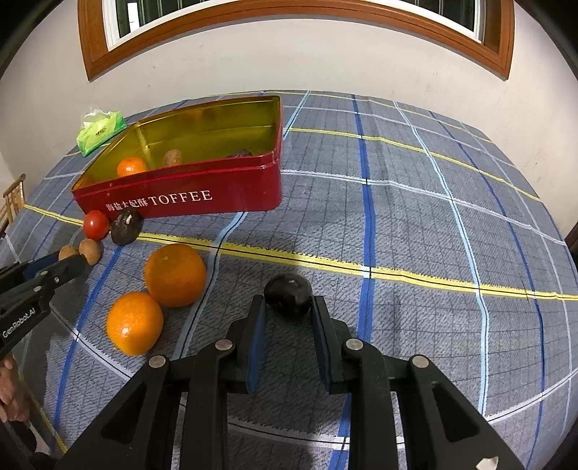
[request] depth of the spot at pixel (279, 118)
Roughly is fine.
[reply] Around 193 mm.
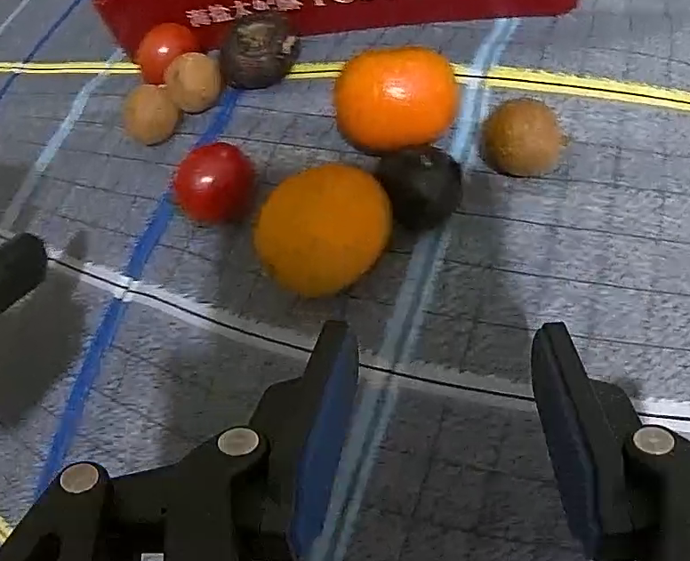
[request] depth of the mandarin @ (396, 97)
Roughly is fine.
[reply] Around 158 mm.
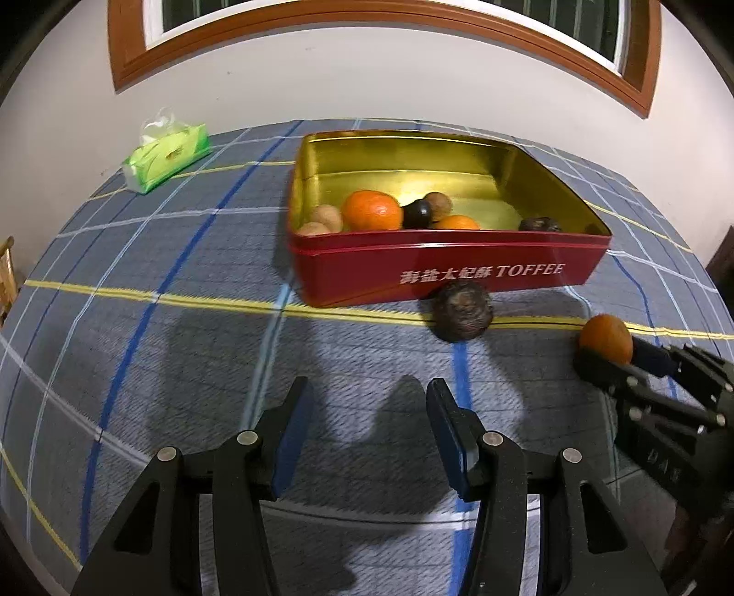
[request] depth of the green tissue pack @ (165, 156)
Roughly is fine.
[reply] Around 278 mm.
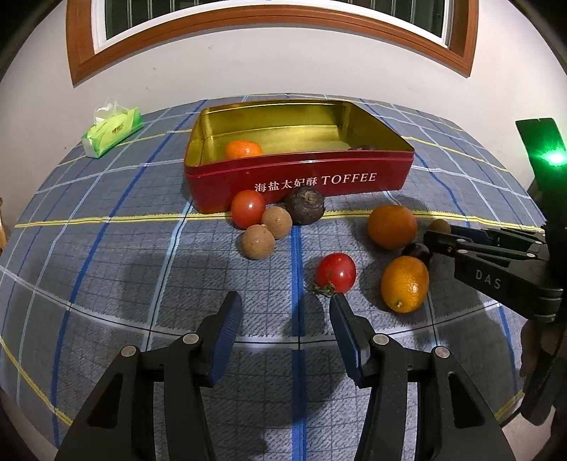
[request] depth of the spot at pixel (408, 144)
Roughly is fine.
[reply] Around 201 mm.
